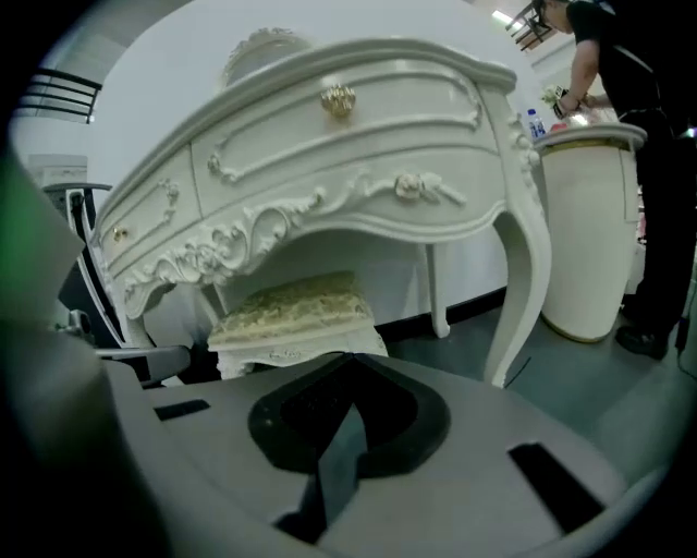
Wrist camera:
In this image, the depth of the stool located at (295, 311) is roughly 28 centimetres.
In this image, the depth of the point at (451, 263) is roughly 61 centimetres.
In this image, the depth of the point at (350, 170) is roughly 14 centimetres.
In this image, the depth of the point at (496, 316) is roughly 63 centimetres.
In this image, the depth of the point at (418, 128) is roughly 12 centimetres.
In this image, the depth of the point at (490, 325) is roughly 61 centimetres.
